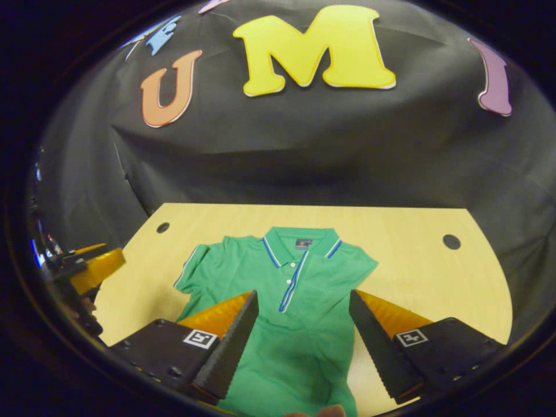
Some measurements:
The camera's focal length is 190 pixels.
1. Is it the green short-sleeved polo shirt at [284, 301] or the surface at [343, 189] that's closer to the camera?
green short-sleeved polo shirt at [284, 301]
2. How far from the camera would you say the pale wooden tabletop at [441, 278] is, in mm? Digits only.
238
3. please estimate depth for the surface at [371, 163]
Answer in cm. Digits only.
40.5
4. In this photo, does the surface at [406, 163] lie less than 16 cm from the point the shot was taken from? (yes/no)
No.
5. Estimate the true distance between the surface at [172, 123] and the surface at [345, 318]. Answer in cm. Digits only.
74.0
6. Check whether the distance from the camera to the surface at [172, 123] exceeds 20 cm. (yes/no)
Yes.
